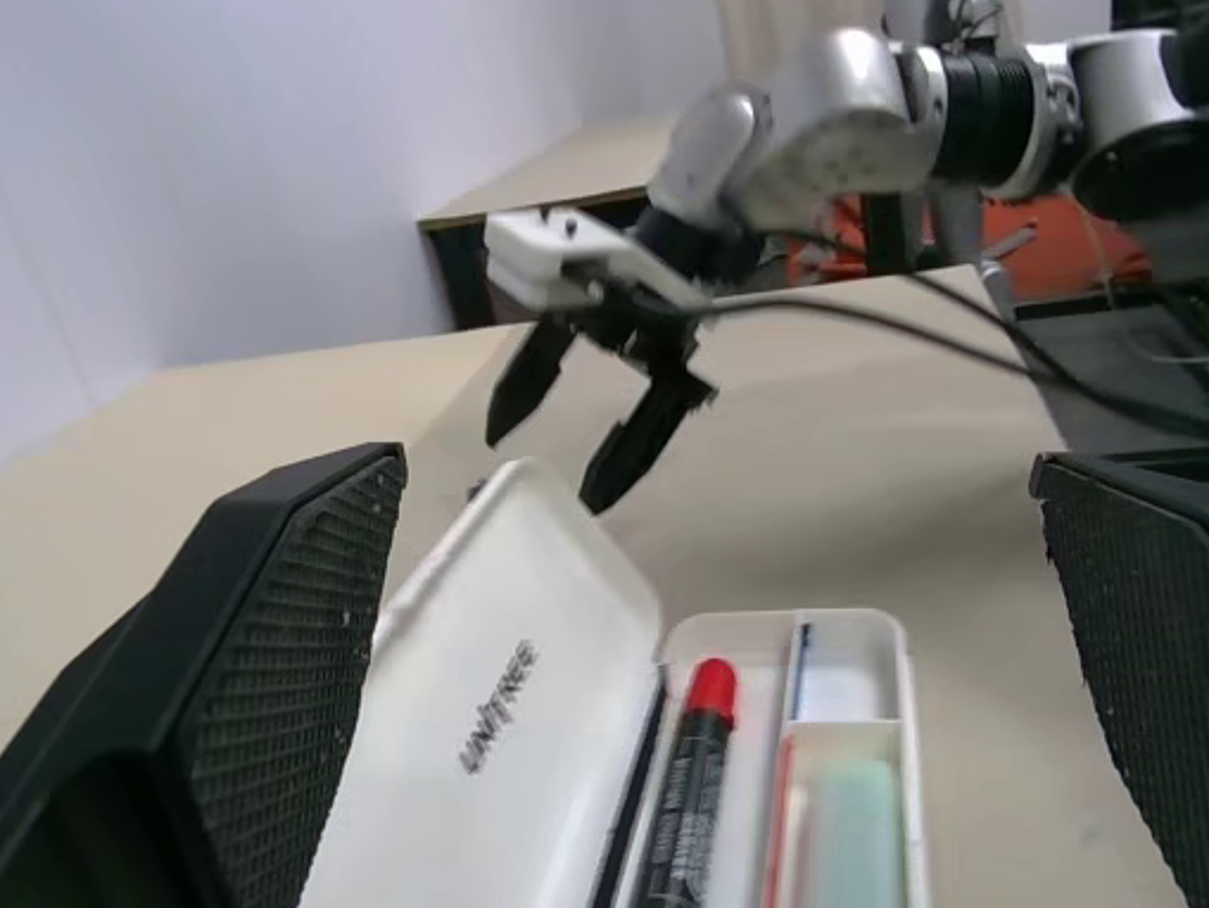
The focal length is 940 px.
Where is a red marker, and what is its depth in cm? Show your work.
Position in the image: (671, 883)
Endpoints: (656, 820), (714, 831)
Size in pixels = √((714 − 656)² + (831 − 820)²) = 59 px
True size ≈ 1.7 cm
Depth = focal length × true size / size in pixels = 940 × 1.7 / 59 = 27.1 cm
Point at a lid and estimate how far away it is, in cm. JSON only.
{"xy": [507, 697], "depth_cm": 25.8}
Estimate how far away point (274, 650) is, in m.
0.069
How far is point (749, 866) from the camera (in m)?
0.264
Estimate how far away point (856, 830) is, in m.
0.265
